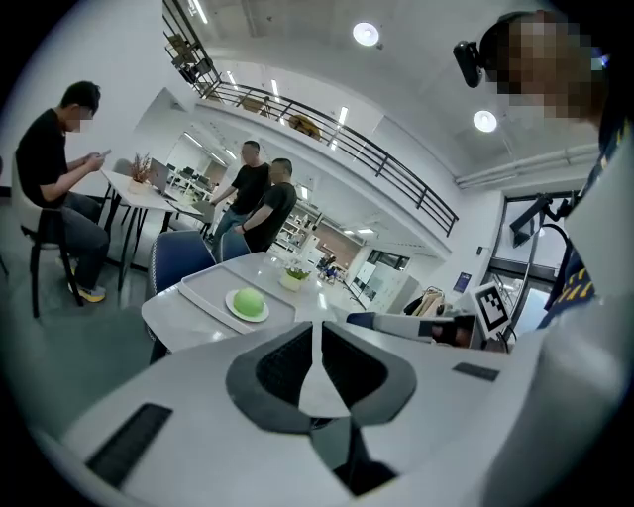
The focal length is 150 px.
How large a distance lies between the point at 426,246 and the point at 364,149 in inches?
112.04

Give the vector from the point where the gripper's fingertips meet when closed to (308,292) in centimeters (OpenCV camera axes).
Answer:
(-6.1, 22.7, 88.5)

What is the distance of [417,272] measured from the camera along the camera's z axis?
4.018 meters

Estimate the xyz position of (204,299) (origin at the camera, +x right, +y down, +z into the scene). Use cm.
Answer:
(-33.6, 14.5, 37.7)

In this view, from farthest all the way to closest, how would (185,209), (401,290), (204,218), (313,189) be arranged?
1. (313,189)
2. (401,290)
3. (204,218)
4. (185,209)

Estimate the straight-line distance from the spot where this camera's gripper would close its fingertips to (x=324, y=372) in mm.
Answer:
430

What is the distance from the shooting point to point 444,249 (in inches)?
126.12

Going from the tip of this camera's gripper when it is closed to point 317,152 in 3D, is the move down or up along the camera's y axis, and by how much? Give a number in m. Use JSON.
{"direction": "up", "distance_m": 2.056}

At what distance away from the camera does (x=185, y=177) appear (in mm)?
4506

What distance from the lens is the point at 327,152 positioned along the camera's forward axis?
104.06 inches

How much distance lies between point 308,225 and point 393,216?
1.867 meters

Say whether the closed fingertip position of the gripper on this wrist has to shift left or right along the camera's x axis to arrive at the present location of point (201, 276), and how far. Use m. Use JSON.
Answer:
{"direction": "left", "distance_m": 0.415}

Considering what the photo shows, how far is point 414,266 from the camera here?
4.260 m

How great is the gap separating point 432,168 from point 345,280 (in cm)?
514.3

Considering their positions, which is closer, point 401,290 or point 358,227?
point 401,290

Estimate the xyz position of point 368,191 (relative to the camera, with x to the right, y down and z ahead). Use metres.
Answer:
(1.070, -1.245, 2.883)

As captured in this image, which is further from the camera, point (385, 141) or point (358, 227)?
point (358, 227)

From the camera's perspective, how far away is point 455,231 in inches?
127.49

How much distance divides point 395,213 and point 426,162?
79.17 inches

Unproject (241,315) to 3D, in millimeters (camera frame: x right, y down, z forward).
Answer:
(-231, 197, 411)

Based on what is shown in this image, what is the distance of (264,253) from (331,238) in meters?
5.098

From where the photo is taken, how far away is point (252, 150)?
4.471ft

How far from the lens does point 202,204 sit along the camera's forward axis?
5.132 feet

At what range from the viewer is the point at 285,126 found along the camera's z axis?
8.275 feet

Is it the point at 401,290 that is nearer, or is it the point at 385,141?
the point at 385,141

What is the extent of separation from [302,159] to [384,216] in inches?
95.84

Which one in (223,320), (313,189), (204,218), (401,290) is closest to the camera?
(223,320)
